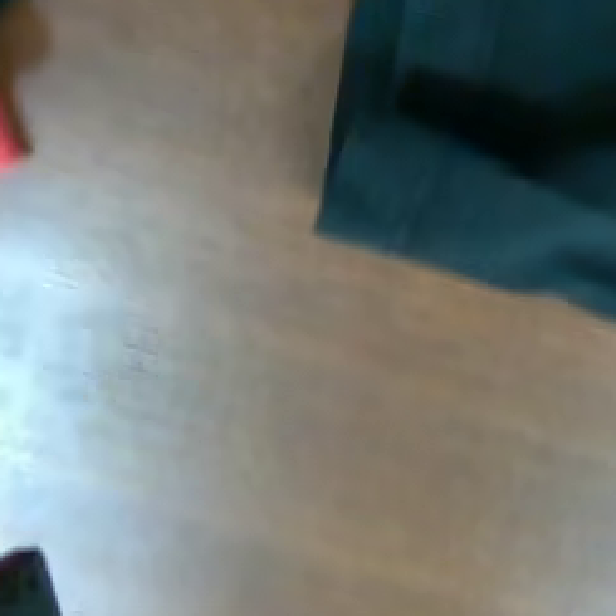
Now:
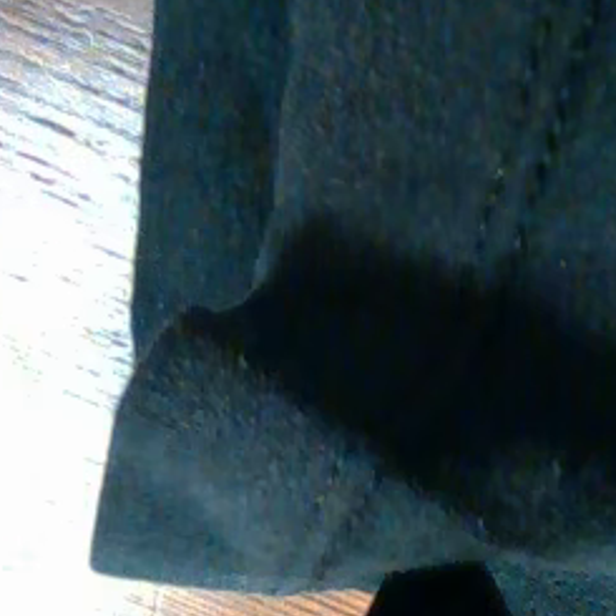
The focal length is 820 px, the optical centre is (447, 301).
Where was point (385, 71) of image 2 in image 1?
[436, 15]
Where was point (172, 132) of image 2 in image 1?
[349, 47]
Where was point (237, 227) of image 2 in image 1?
[374, 86]
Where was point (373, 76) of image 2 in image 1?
[431, 17]
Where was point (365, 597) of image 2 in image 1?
[425, 278]
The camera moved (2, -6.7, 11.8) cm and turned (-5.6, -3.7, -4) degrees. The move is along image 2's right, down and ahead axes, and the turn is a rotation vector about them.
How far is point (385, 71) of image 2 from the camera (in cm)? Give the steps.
Same point in image 1: (436, 15)
Lens distortion: small
Without the rotation = (436, 15) rotated by (5.6, 3.7, 4) degrees = (513, -77)
Parallax in y = -77 - 71 = -148 px
Pixels from centre = -77 - 301 = -378 px
Depth = (focal length · move down - pixels from centre · move ahead) / parallax = (820 · (-6.7) - (-378) · 11.8) / (-148) = (-5494 - (-4460.4)) / (-148) = -1033.6 / (-148) = 7.0 cm
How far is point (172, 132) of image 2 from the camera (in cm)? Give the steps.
Same point in image 1: (349, 47)
Lens distortion: small
Without the rotation = (349, 47) rotated by (5.6, 3.7, 4) degrees = (421, -47)
Parallax in x = 421 - 172 = 249 px
Pixels from centre = 421 - 447 = -26 px
Depth = (focal length · move right - pixels from centre · move ahead) / parallax = (820 · 2 - (-26) · 11.8) / 249 = (1640 - (-306.8)) / 249 = 1946.8 / 249 = 7.8 cm
